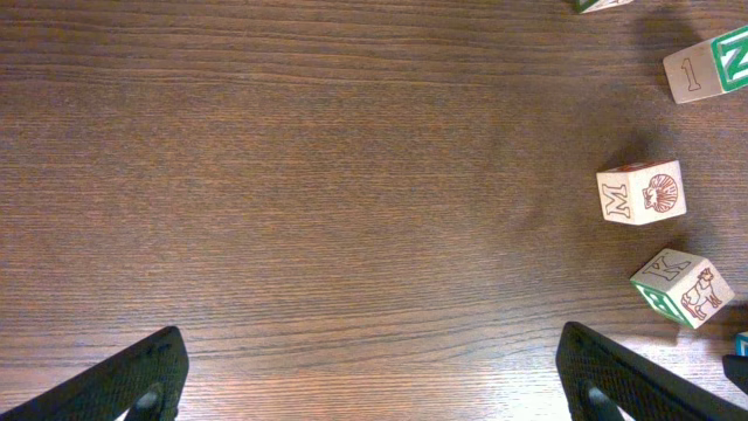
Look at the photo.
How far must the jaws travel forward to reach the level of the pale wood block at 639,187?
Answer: 120 millimetres
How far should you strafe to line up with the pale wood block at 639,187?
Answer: 145 millimetres to the right
